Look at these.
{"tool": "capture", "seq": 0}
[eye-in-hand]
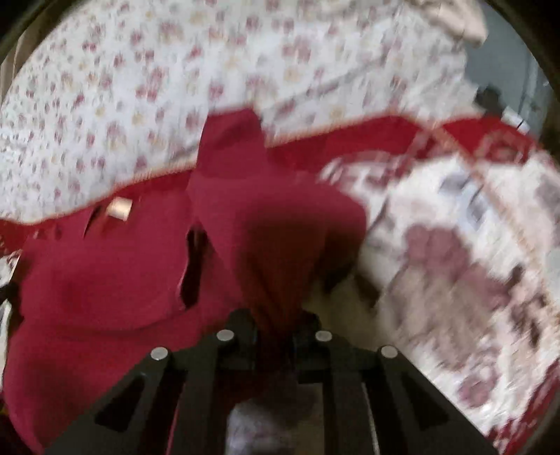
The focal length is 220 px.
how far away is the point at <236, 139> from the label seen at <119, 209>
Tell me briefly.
About 7.4 in.

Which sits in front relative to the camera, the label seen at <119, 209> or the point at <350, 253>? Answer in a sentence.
That would be the point at <350, 253>.

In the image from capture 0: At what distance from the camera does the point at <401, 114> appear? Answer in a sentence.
It's about 9.7 in away.

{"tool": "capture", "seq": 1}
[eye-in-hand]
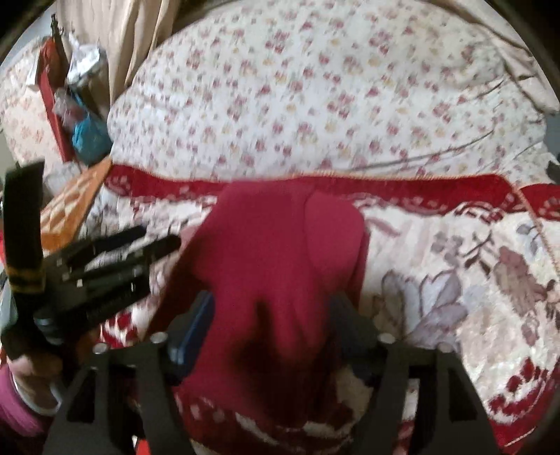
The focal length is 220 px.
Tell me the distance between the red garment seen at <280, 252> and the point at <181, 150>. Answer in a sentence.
That's roughly 20.1 in.

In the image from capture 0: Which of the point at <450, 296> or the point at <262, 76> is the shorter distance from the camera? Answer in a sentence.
It looks like the point at <450, 296> is nearer.

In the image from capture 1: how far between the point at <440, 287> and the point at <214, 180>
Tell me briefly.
Roughly 20.9 in in a straight line.

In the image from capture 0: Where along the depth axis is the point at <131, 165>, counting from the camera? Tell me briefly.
Roughly 11.8 in from the viewpoint.

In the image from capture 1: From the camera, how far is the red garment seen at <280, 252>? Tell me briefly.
Roughly 7.8 in.

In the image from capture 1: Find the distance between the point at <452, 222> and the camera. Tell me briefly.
Somewhere near 10.3 in.

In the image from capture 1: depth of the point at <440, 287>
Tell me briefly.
7.3 in from the camera.

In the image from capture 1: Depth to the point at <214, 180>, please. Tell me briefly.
Approximately 21.0 in.

